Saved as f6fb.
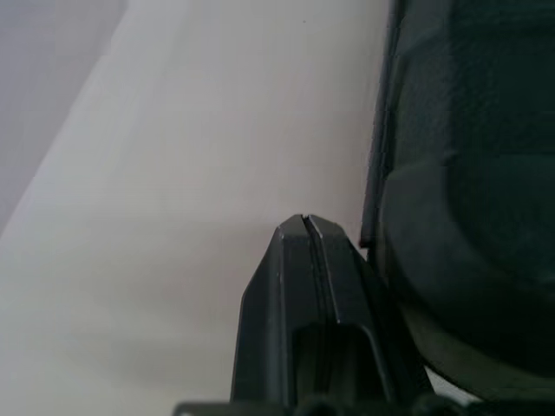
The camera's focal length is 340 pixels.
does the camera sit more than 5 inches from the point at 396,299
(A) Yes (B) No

B

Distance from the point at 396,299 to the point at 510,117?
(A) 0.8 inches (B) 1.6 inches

B

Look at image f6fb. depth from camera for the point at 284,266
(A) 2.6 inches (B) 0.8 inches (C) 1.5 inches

A

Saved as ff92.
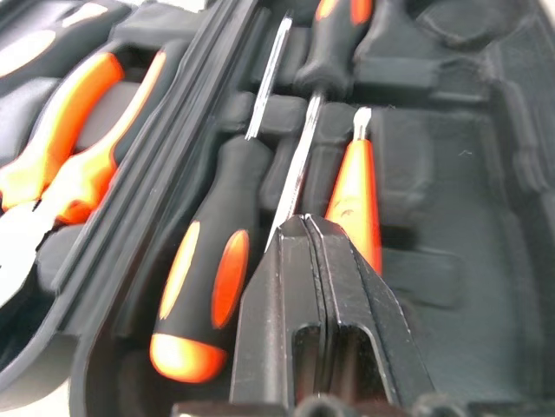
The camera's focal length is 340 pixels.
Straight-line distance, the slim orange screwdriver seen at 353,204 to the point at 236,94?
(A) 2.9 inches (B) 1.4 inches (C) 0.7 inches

A

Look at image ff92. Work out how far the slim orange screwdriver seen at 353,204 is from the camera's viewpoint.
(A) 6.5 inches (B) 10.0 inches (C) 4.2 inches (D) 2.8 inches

C

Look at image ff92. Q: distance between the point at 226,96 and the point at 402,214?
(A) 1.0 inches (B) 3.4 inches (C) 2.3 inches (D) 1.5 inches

B

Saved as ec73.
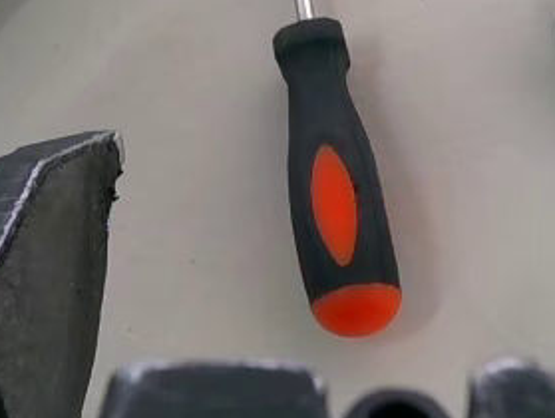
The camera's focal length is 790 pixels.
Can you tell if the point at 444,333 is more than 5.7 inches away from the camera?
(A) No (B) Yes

B

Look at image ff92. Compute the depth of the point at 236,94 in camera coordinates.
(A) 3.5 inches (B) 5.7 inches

B

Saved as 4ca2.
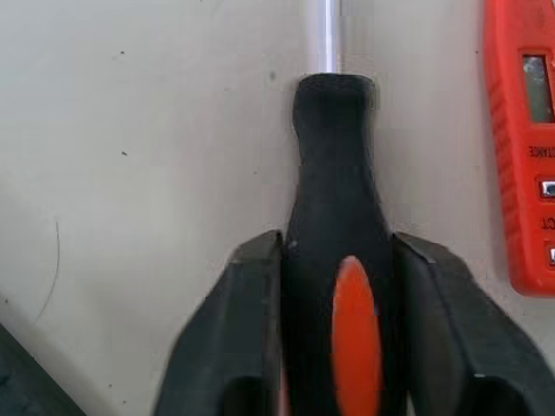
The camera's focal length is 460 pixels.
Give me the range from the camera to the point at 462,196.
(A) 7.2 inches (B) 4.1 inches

B

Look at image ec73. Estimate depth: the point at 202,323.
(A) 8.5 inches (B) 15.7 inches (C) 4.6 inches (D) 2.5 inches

A

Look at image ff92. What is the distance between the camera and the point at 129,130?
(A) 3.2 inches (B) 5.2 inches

B

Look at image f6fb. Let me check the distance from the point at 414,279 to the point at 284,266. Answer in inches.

1.0 inches

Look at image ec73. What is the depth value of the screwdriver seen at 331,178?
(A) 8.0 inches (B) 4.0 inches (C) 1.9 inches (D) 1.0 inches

A

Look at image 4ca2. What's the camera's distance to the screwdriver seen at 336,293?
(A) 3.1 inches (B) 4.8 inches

A

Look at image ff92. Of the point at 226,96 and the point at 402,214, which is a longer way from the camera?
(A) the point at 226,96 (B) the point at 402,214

A

